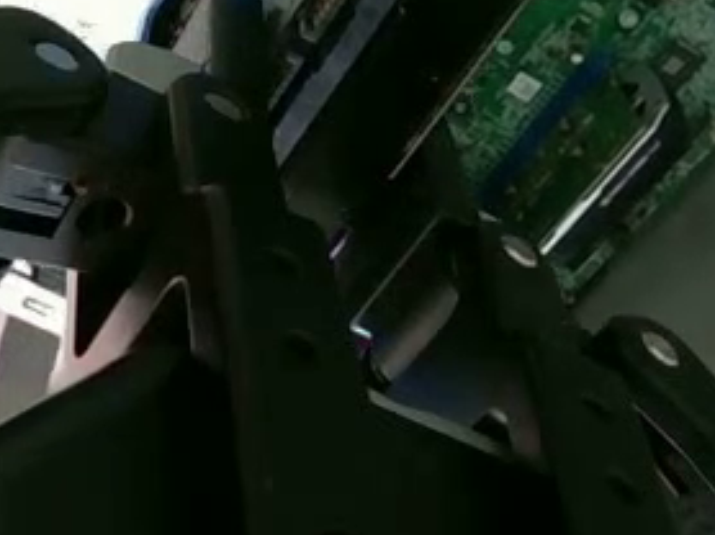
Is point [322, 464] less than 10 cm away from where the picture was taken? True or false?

True

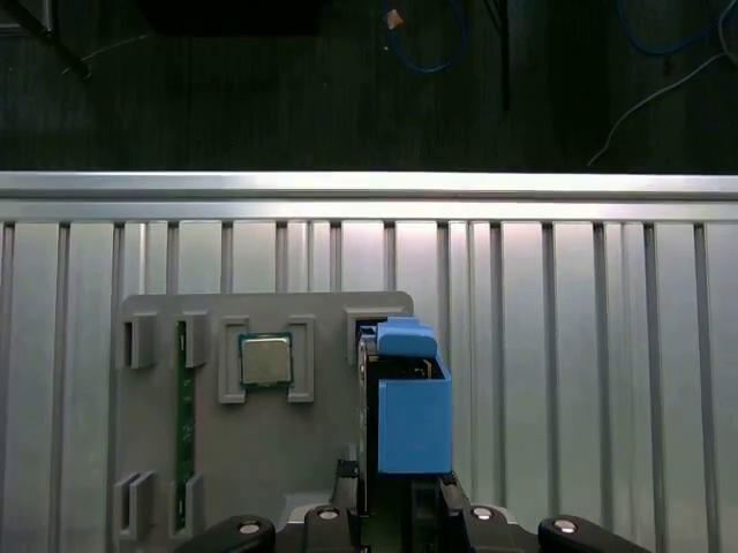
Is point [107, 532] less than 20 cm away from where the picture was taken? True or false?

False

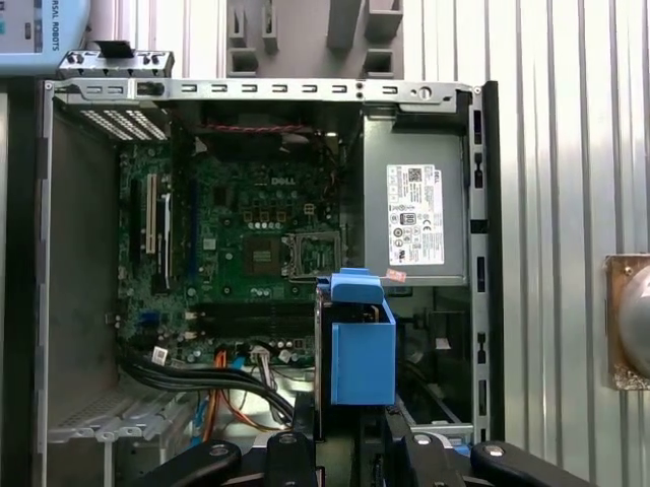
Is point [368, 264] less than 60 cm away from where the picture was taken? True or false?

True

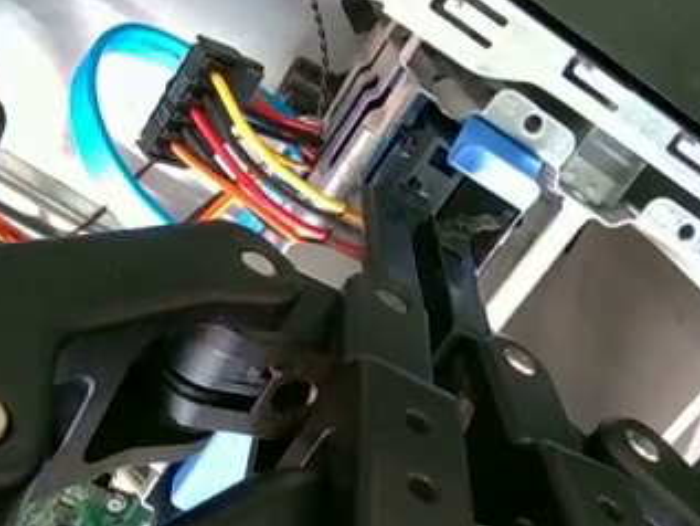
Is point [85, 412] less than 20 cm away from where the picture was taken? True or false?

True

